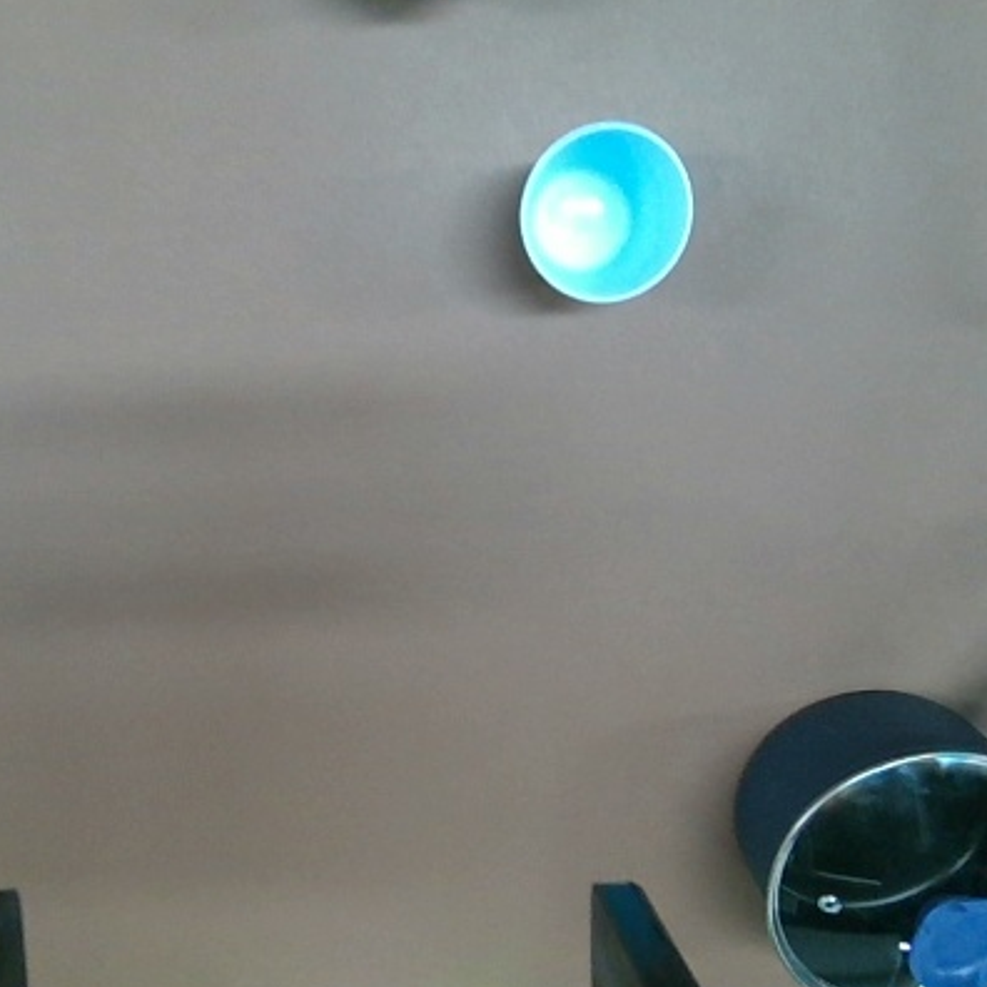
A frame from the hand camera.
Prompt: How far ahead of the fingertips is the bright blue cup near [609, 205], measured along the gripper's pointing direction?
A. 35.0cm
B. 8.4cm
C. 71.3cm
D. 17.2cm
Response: A.

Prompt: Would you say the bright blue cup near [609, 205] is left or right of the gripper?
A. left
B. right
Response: B.

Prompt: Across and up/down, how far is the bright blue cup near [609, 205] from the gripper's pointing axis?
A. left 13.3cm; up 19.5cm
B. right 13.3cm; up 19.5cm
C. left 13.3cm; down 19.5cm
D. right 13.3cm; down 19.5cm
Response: B.

